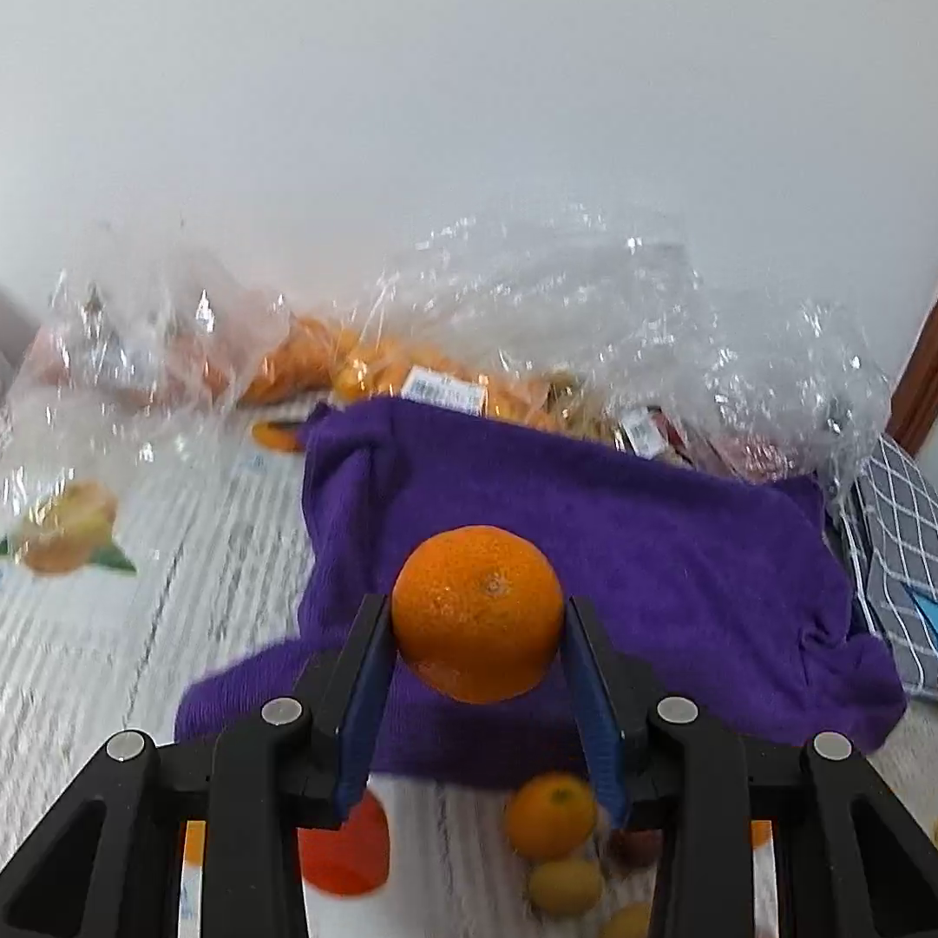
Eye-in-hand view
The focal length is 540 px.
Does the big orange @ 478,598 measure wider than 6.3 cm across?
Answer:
nope
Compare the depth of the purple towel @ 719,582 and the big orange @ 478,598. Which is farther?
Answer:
The purple towel is further away.
